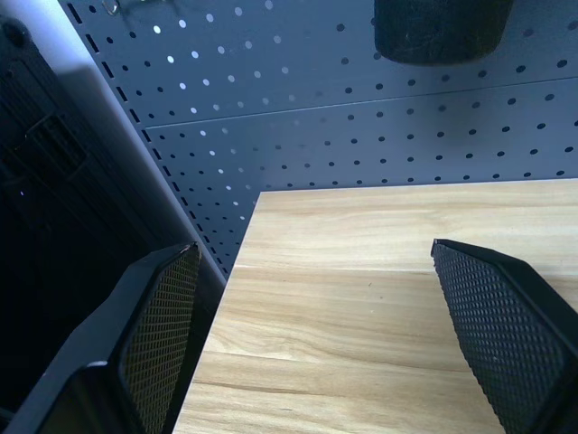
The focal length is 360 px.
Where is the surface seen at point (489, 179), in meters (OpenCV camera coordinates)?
(0.200, -0.040, 0.359)

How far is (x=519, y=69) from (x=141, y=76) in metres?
0.335

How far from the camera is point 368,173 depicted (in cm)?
38.4

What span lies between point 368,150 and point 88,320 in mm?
330

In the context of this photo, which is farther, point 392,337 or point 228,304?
point 228,304

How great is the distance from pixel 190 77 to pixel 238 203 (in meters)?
0.178

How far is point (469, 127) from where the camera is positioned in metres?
0.320

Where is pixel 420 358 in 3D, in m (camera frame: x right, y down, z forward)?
(0.086, 0.093, 0.238)

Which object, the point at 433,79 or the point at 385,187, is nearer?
the point at 433,79

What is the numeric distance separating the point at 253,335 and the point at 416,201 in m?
0.204

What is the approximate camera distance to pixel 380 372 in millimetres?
238

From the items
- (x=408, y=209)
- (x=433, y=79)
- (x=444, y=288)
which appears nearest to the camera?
(x=444, y=288)

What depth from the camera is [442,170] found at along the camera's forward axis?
36.2 centimetres

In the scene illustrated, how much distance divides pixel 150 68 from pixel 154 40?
3.1 centimetres

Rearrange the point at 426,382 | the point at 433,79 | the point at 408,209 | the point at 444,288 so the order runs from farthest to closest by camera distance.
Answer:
the point at 408,209 > the point at 433,79 > the point at 426,382 > the point at 444,288

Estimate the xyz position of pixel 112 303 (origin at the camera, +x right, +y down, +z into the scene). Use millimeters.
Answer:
(-34, 16, 69)

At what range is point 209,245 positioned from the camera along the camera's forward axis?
0.575 meters

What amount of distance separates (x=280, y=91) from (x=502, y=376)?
0.994 ft

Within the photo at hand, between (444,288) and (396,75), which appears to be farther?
(396,75)

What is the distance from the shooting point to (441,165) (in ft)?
1.177

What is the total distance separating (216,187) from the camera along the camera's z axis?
0.458m

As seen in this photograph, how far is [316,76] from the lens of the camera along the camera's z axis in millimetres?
312

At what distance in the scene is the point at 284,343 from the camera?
0.270m
